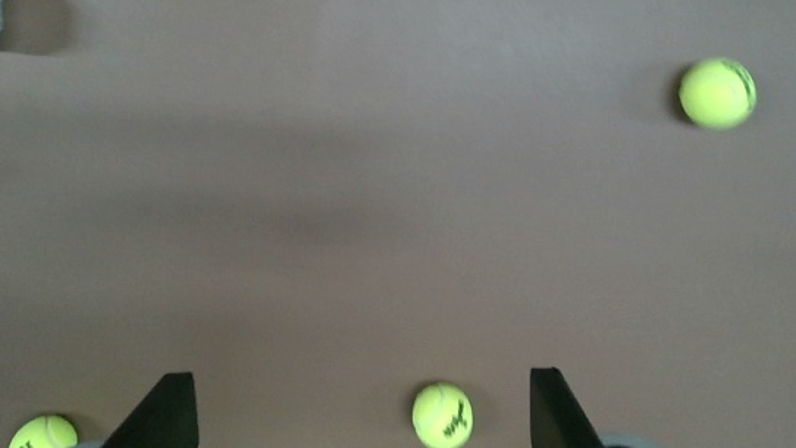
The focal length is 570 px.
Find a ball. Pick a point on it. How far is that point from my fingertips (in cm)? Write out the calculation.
Where the fingertips would meet: at (364, 378), depth: about 16.4 cm
Ball: at (715, 91), depth: about 55.6 cm
Ahead = object depth - fingertip depth = 55.6 - 16.4 = 39.2 cm
Right of the fingertips: about 32.0 cm
Down from the fingertips: about -13.8 cm
Total distance = sqrt(ahead^2 + right^2 + down^2) = sqrt(39.2^2 + 32.0^2 + (-13.8)^2) = 52.5 cm
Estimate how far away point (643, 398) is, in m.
0.673
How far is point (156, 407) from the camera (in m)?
0.131
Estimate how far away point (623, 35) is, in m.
0.593
